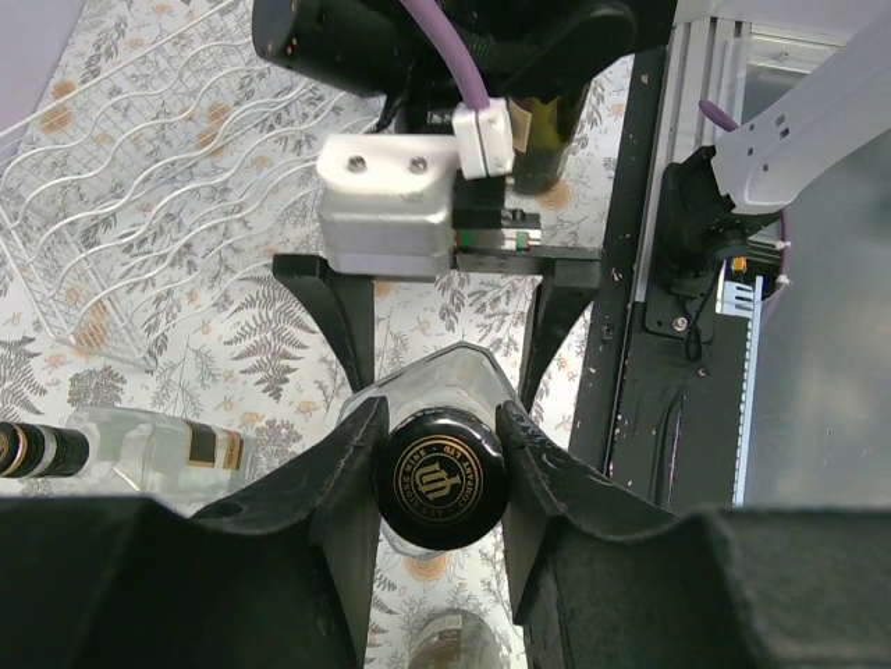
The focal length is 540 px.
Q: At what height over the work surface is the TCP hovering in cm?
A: 40.2
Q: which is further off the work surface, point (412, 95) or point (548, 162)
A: point (412, 95)
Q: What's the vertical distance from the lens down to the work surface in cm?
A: 55.1
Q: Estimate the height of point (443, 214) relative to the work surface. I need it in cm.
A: 40.2
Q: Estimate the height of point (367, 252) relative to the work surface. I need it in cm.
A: 38.7
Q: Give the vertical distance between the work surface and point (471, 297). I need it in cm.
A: 0.0
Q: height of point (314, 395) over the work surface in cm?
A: 0.0
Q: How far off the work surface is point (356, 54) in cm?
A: 37.1
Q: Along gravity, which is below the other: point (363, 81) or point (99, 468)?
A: point (99, 468)
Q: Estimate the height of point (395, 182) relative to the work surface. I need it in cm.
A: 40.4
